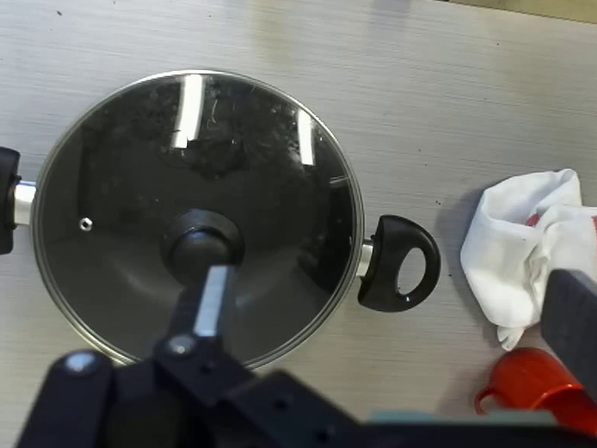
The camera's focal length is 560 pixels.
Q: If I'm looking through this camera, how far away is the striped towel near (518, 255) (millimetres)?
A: Approx. 544 millimetres
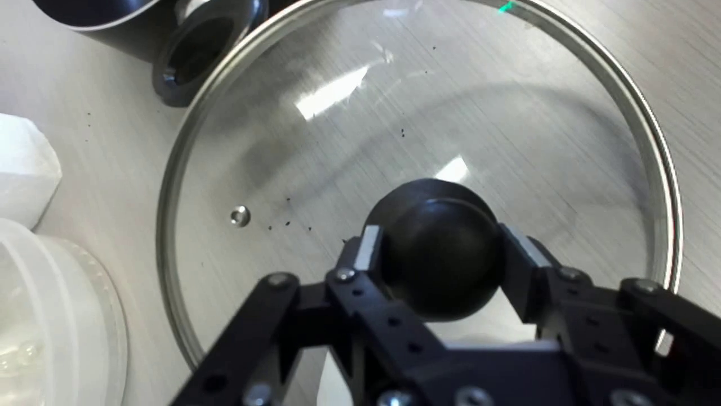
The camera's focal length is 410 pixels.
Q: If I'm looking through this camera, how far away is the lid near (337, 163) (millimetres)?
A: Approx. 303 millimetres
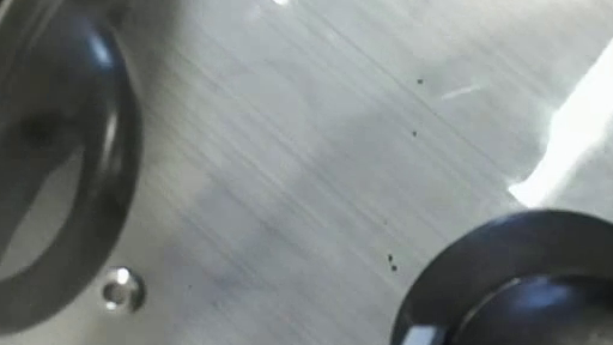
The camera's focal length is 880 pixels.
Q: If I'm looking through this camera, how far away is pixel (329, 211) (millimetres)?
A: Approx. 301 millimetres
